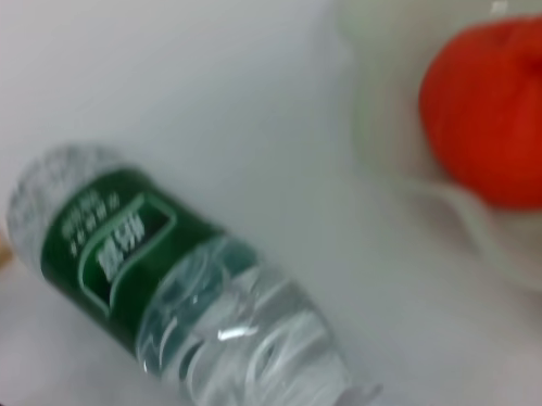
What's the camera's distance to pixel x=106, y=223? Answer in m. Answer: 0.242 m
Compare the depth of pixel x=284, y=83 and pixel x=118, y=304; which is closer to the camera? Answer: pixel x=118, y=304
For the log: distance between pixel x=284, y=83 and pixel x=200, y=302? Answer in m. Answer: 0.151 m
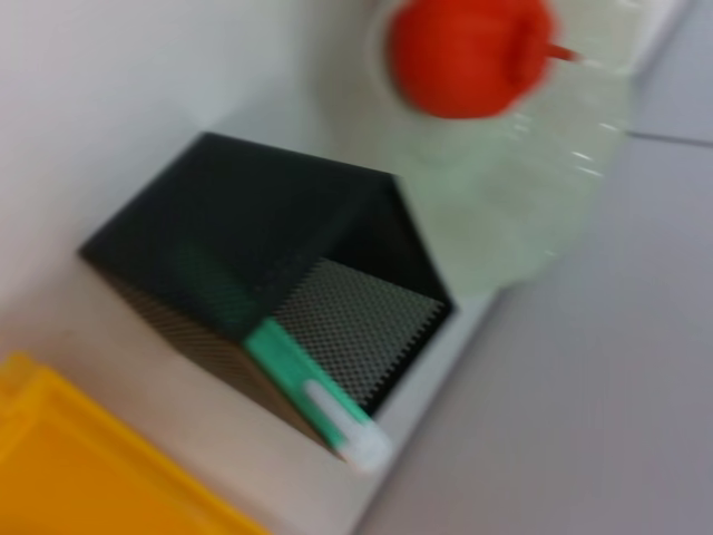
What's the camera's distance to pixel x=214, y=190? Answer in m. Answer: 0.246 m
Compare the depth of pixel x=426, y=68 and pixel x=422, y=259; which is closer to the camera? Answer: pixel x=422, y=259
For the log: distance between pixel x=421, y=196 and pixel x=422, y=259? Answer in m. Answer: 0.150 m
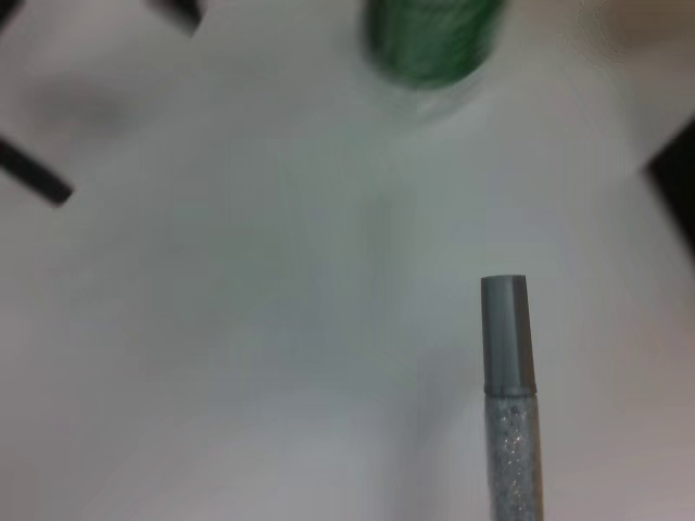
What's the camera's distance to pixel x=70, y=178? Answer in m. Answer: 0.306 m
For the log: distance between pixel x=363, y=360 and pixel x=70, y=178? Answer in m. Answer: 0.159 m
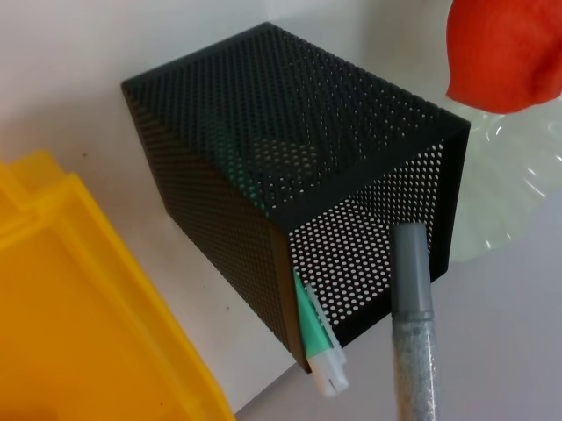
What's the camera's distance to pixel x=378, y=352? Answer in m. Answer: 0.405 m
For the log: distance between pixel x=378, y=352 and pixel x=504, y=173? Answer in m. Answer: 0.161 m
